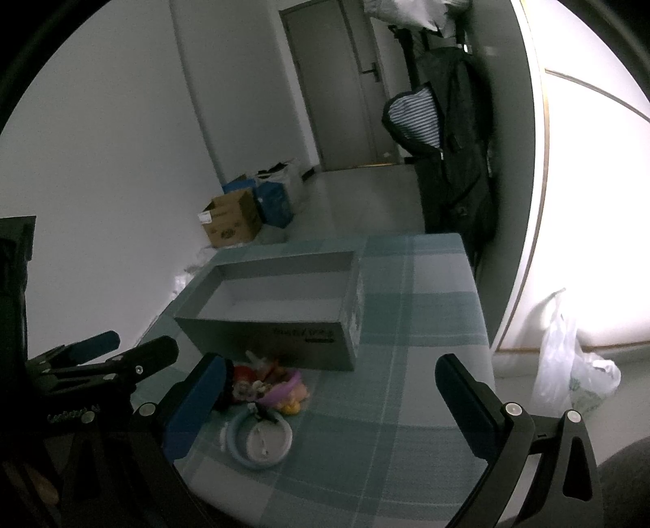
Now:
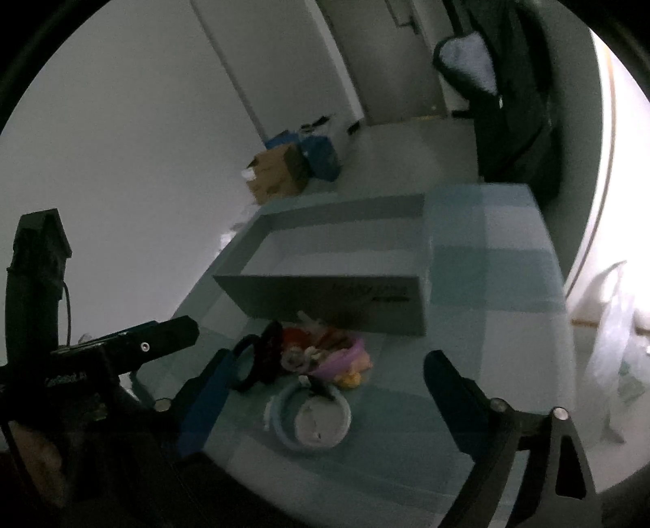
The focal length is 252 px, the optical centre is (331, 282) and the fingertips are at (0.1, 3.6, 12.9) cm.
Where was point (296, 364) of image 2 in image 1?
[245, 395]
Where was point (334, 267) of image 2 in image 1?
[278, 313]
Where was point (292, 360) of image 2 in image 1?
[242, 391]
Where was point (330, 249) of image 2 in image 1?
[274, 298]
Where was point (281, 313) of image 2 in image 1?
[232, 352]
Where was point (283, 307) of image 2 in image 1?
[234, 347]
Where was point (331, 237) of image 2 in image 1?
[275, 287]
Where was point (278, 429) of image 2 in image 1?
[232, 449]
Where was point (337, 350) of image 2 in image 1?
[279, 383]
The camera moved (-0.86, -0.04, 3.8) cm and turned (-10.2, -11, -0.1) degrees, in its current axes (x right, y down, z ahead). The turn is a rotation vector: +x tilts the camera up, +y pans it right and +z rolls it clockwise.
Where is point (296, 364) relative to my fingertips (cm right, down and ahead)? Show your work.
Match in image 1: (245, 395)
Lens distortion: too large to triangulate
Depth by eye ~ 17.0 cm
Right of the camera ~ -2.5 cm
Down from the camera ~ 5.8 cm
Offset = (right, down, depth) - fingertips = (-2.5, 5.8, 17.0) - (0.1, 3.6, 12.9) = (-2.6, 2.2, 4.1) cm
Between the fingers? no
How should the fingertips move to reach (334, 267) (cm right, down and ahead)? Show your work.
Match in image 1: (278, 313)
Lens distortion: small
With the camera's turn undone = (278, 313) rotated by (10.2, 11, 0.1) degrees = (327, 268)
Shift in x = 327 - 334 = -7 px, too small to triangulate
Depth by eye ~ 25.3 cm
Right of the camera = (x - centre x) * depth / focal length = (334 - 331) * 25.3 / 252 = 0.3 cm
Down from the camera = (y - centre y) * depth / focal length = (267 - 282) * 25.3 / 252 = -1.5 cm
Offset = (right, down, depth) - fingertips = (0.3, -1.5, 25.3) - (0.1, 3.6, 12.9) = (0.2, -5.1, 12.4) cm
Between the fingers? no
